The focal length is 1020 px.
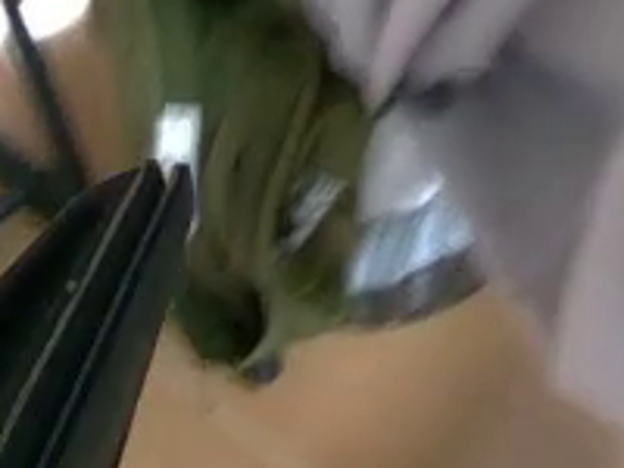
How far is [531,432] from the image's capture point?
82.9 cm

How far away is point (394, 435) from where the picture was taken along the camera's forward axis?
83.5 centimetres

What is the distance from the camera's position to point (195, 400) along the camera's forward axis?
0.845m

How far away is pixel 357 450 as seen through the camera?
82.6 cm

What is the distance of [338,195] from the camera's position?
0.554 meters

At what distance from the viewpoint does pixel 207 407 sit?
0.842 meters

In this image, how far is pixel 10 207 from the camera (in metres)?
0.945

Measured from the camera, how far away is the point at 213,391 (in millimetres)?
850

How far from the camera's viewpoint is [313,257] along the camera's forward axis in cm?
57.2
